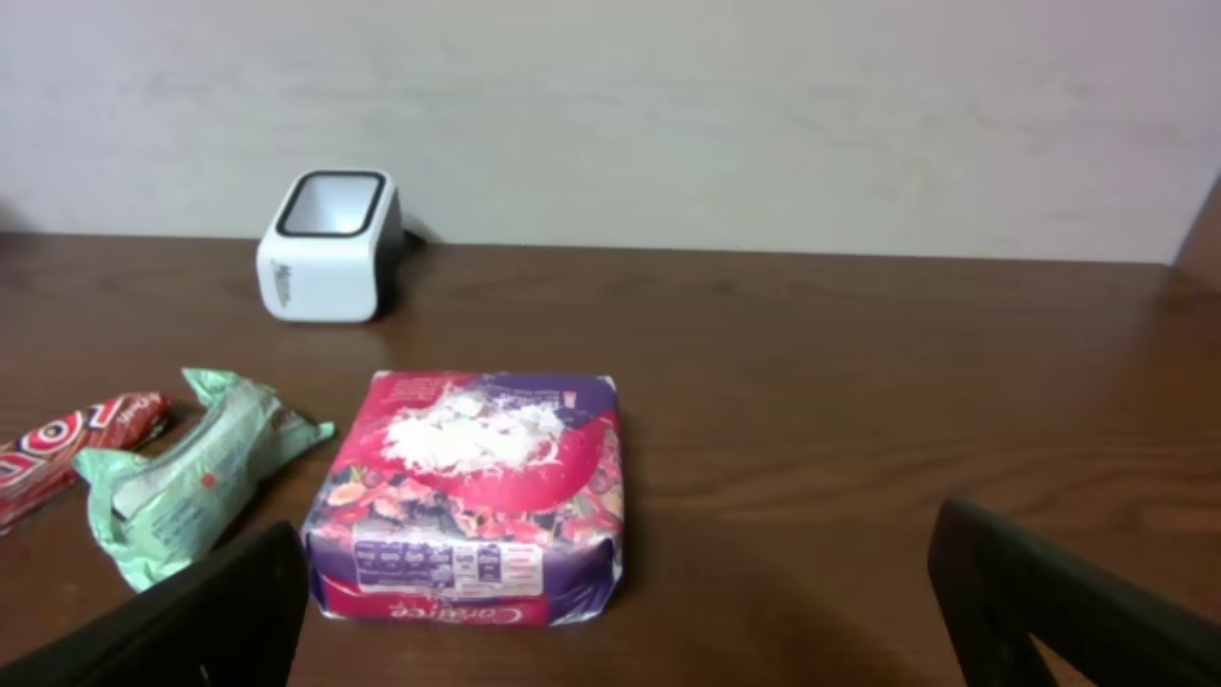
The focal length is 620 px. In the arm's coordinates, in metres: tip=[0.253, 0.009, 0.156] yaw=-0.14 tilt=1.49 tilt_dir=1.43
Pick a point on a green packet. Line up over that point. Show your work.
Green packet: pixel (166, 499)
Spot straight below the gripper: below the picture
Gap right in the picture ≈ -0.193 m
Gap up in the picture ≈ 0.133 m
Picture right, in the arm's axes = (cos(yaw), sin(yaw)) = (cos(-0.14), sin(-0.14)) = (0.990, -0.140)
Picture up, in the arm's axes = (-sin(yaw), cos(yaw)) = (0.140, 0.990)
Move = gap right × picture right + gap up × picture up = -0.193 × (0.990, -0.140) + 0.133 × (0.140, 0.990) = (-0.172, 0.159) m
Goal = tip + move = (0.253, 0.009) + (-0.172, 0.159) = (0.081, 0.168) m
Length of the move = √((-0.172)² + 0.159²) = 0.234 m
Lined up already (within 0.02 m)? 0.234 ≥ 0.02, so no
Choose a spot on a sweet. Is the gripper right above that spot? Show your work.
Sweet: pixel (464, 527)
Spot straight below the gripper: below the picture
Gap right in the picture ≈ -0.055 m
Gap up in the picture ≈ 0.110 m
Picture right, in the arm's axes = (cos(yaw), sin(yaw)) = (cos(-0.14), sin(-0.14)) = (0.990, -0.140)
Picture up, in the arm's axes = (-sin(yaw), cos(yaw)) = (0.140, 0.990)
Move = gap right × picture right + gap up × picture up = -0.055 × (0.990, -0.140) + 0.110 × (0.140, 0.990) = (-0.039, 0.117) m
Goal = tip + move = (0.253, 0.009) + (-0.039, 0.117) = (0.214, 0.126) m
Length of the move = √((-0.039)² + 0.117²) = 0.123 m
Lined up (within 0.02 m)? 0.123 ≥ 0.02, so no
